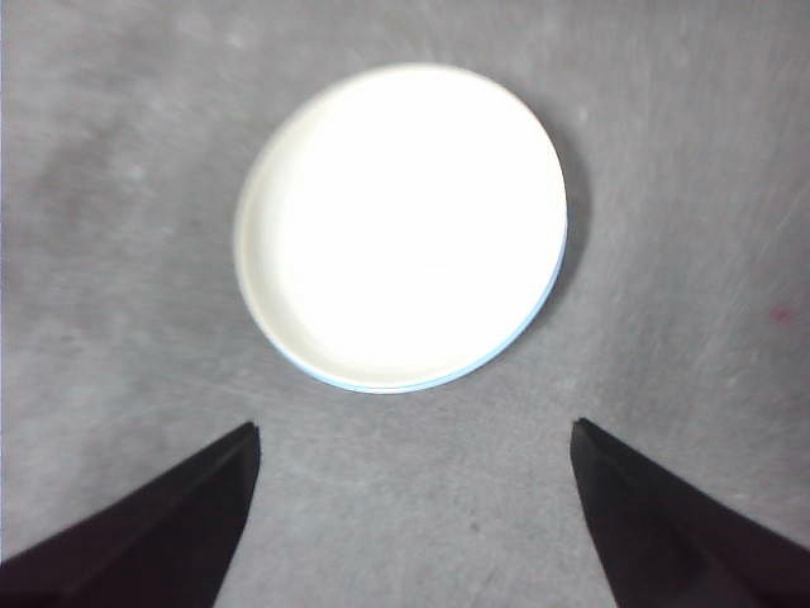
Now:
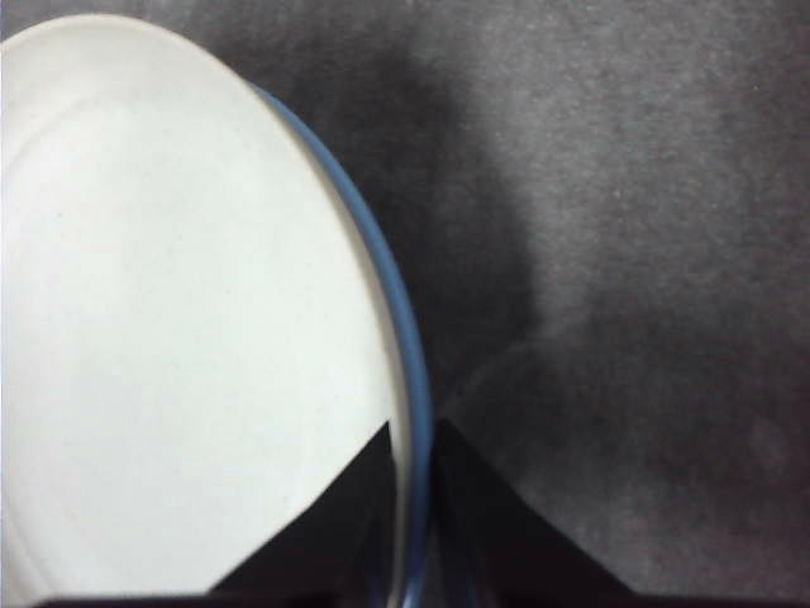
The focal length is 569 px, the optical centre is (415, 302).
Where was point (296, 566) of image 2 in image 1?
on the gripper
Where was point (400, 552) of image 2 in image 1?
on the gripper
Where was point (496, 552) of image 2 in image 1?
on the gripper
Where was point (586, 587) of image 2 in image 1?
on the gripper
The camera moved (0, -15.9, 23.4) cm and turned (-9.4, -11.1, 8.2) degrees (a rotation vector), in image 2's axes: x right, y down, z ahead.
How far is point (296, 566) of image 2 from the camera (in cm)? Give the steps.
In image 1: it moves with the camera, so can't triangulate
Depth ~ 7.1 cm
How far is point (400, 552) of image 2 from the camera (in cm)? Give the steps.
In image 1: it moves with the camera, so can't triangulate
Depth ~ 10.0 cm
